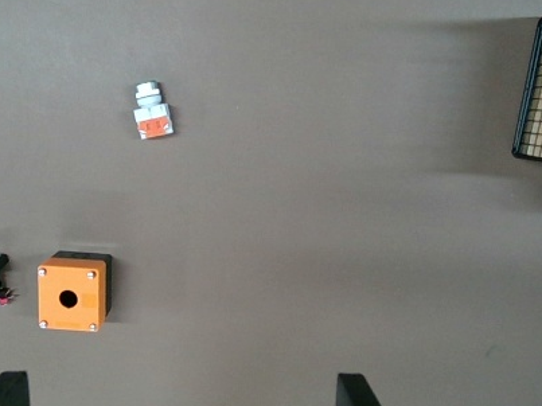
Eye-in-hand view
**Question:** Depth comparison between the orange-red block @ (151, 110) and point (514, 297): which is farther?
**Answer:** point (514, 297)

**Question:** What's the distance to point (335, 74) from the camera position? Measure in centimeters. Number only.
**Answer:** 62

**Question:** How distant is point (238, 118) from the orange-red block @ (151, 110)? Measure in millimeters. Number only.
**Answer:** 104

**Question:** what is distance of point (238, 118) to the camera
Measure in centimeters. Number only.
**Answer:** 62

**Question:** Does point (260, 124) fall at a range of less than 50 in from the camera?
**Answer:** Yes.

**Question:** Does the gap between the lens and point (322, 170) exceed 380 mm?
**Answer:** Yes.

